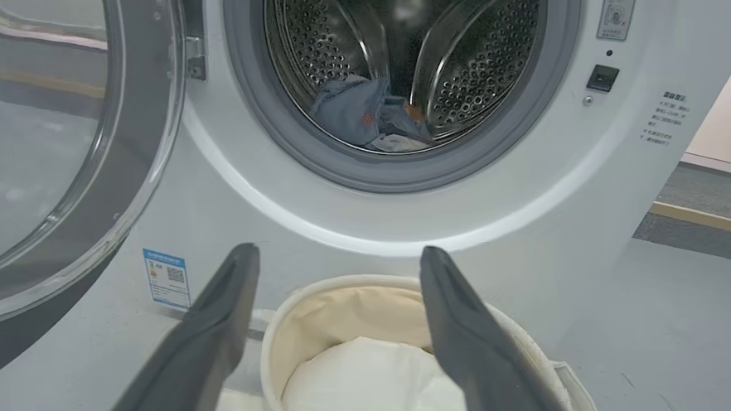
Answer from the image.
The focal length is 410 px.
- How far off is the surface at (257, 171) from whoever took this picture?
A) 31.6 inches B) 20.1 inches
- B)
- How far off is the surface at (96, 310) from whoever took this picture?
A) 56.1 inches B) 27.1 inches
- B)
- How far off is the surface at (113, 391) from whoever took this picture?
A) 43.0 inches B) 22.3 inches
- B)
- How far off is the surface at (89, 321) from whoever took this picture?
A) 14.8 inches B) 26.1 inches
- B)
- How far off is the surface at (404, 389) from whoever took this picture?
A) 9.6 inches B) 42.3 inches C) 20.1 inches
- C)
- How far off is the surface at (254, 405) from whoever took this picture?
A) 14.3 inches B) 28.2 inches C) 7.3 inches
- A)
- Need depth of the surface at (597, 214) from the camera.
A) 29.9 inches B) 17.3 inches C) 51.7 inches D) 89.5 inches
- B)
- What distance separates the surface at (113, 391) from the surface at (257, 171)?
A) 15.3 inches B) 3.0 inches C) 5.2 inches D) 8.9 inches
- A)
